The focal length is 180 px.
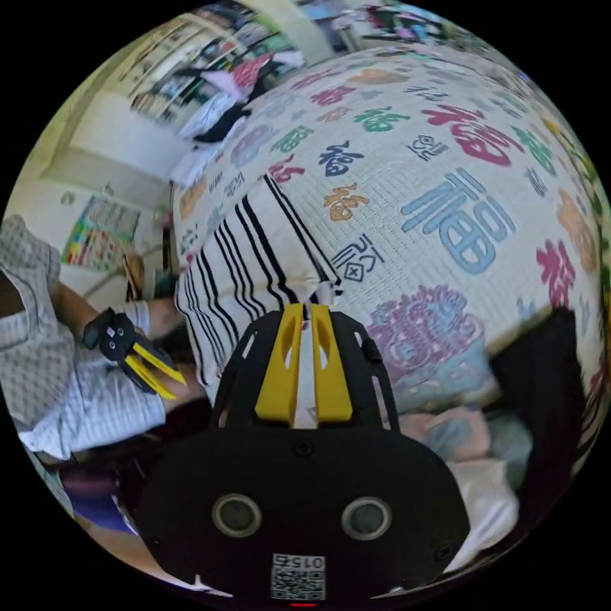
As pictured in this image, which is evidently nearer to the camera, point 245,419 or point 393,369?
point 245,419

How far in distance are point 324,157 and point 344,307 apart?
0.880 ft

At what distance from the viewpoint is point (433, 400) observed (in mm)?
172

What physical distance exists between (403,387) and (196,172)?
862mm

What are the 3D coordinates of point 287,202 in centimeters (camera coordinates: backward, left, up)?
(-27.1, 3.4, 18.6)

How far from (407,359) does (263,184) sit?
0.39m

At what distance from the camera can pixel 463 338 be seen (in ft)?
0.53

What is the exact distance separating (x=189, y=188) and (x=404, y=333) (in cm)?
79.8

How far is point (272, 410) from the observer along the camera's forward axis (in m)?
0.06

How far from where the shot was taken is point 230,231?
1.087 ft

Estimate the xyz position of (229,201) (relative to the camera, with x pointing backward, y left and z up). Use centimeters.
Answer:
(-35.6, 18.7, 26.4)

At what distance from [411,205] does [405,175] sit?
0.05 m

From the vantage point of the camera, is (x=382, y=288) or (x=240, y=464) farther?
(x=382, y=288)

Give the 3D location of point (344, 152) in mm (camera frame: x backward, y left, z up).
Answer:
(-230, -63, 273)

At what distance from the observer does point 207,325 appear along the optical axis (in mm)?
351

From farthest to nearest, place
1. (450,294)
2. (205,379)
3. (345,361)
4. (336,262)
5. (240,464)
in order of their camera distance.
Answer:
(205,379)
(336,262)
(450,294)
(345,361)
(240,464)

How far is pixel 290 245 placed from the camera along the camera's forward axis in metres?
0.26

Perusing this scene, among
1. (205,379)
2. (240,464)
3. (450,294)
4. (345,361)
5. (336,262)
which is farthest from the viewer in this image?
(205,379)

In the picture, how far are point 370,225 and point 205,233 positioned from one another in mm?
399

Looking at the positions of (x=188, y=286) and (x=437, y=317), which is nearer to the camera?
(x=437, y=317)

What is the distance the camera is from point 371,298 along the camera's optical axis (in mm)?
211

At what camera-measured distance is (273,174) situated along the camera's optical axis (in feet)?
0.97

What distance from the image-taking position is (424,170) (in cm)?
17.5
